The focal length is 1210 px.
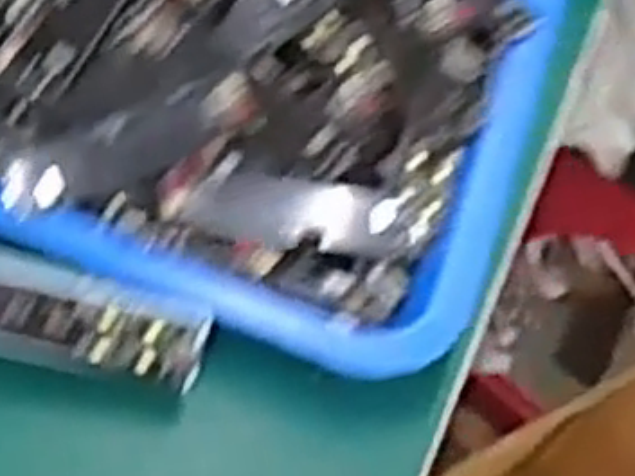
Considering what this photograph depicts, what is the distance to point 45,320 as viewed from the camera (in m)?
0.404

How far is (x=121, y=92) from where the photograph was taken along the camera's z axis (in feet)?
1.456

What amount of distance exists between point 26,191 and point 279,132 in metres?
0.098

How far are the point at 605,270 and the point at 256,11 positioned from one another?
0.939m

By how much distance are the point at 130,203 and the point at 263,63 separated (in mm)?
73

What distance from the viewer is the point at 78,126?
1.445ft

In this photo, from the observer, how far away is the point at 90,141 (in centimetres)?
44.0

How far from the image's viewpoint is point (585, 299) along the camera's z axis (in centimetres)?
135.1

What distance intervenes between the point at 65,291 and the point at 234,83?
100 mm

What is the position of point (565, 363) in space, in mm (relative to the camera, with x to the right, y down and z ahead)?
(253, 130, 1363)

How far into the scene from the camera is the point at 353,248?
1.461ft

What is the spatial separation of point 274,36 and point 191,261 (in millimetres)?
92

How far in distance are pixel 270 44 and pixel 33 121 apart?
9.4cm

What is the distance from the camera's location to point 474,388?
1.177m

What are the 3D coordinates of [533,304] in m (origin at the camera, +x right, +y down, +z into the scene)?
(0.216, 0.067, 1.330)

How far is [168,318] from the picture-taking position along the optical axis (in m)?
0.417

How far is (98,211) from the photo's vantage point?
1.427ft

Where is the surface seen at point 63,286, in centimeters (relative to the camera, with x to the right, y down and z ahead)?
(-8.7, 1.7, 41.3)
